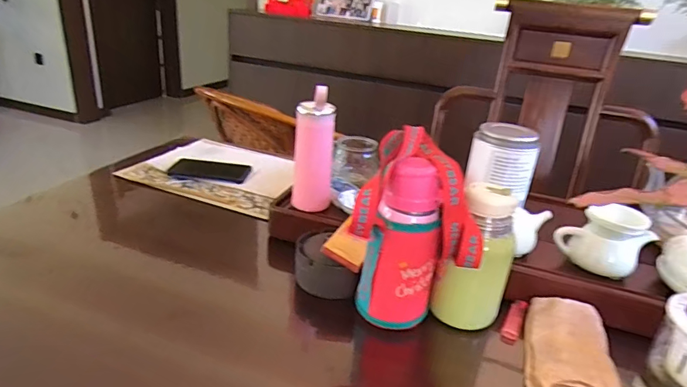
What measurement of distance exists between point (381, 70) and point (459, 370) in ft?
5.935

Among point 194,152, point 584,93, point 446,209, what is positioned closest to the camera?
point 446,209

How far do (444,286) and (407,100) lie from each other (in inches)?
73.10

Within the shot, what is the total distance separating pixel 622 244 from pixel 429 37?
1740 millimetres

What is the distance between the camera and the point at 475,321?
56.9cm

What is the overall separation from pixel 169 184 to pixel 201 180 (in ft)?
0.217

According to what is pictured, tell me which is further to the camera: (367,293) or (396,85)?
(396,85)

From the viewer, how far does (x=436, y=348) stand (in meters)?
0.596

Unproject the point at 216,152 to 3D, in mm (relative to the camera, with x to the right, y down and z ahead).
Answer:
(-346, -112, 1179)

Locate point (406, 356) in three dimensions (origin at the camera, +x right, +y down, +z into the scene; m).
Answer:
(0.088, 0.227, 0.605)

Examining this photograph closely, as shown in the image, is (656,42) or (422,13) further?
(422,13)

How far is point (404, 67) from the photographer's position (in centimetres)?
218.6

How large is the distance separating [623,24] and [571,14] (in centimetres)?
13.5

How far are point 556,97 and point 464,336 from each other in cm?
93.8

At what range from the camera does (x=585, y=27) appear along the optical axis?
1.163 metres

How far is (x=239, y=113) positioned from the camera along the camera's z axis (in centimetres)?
134.5

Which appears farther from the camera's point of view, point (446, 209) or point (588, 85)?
point (588, 85)

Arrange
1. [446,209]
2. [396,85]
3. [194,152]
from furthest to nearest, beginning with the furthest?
[396,85], [194,152], [446,209]

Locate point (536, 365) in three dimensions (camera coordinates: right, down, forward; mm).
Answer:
(223, 198, 503)

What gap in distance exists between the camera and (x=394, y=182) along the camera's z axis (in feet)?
1.681

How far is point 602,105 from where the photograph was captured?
1.223 m

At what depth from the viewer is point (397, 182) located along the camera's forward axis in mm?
510

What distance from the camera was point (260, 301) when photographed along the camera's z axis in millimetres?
1454
